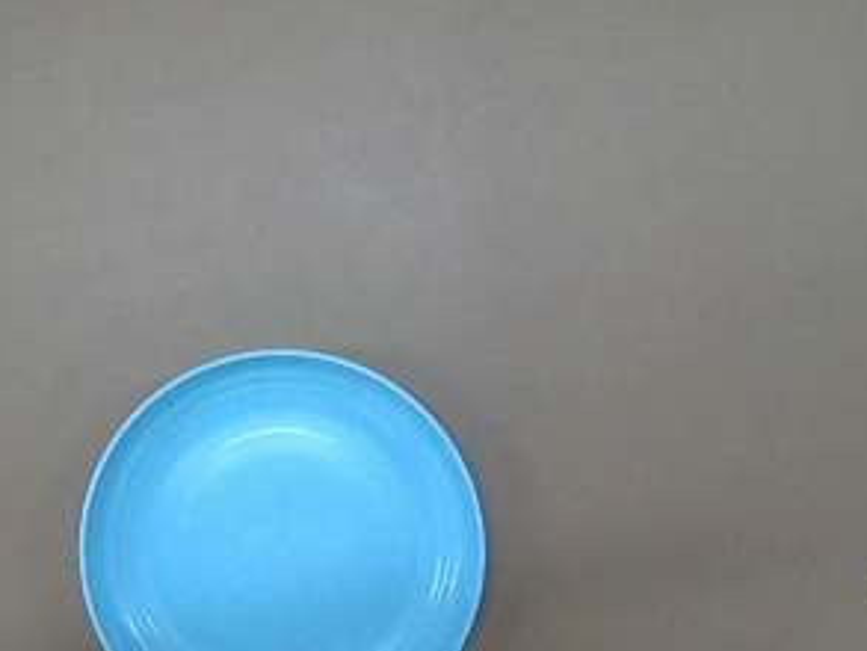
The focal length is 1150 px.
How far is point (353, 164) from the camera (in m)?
0.575
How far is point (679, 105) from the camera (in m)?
0.567
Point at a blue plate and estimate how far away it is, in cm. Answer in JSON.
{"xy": [282, 516], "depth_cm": 57.3}
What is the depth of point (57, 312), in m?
0.584
